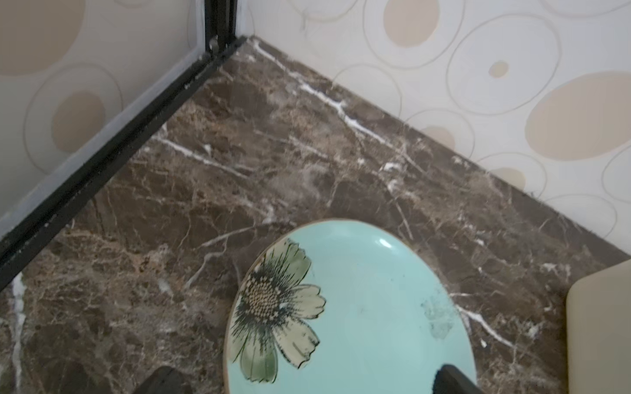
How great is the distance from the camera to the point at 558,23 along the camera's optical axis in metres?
0.301

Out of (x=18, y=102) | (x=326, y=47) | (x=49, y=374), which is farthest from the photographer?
(x=326, y=47)

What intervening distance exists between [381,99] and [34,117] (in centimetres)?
36.2

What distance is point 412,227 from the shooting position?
31.6 cm

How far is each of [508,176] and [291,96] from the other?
0.314 metres

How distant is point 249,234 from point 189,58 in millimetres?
267

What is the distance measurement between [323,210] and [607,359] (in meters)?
0.273

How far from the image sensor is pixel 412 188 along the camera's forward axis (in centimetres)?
34.3

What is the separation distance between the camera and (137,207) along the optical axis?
23.3 centimetres

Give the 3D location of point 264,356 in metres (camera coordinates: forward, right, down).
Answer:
(0.204, -0.037, 0.108)

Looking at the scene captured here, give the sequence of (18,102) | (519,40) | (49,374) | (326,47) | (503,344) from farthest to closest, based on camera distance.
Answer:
(326,47), (519,40), (503,344), (18,102), (49,374)

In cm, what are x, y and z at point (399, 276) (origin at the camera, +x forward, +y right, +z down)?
(26.8, 7.6, 6.9)

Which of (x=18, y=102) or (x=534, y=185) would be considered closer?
(x=18, y=102)

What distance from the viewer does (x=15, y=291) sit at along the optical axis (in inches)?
7.11

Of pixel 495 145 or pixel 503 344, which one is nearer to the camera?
pixel 503 344

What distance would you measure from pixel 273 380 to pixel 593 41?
0.407 metres

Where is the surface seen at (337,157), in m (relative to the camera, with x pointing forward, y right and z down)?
(0.330, 0.023, -0.040)

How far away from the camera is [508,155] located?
40.0 centimetres

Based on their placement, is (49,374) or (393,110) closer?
(49,374)

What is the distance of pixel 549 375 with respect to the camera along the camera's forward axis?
0.908 feet

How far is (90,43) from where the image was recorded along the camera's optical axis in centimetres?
24.8

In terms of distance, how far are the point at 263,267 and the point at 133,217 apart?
0.111 metres

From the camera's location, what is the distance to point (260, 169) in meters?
0.291
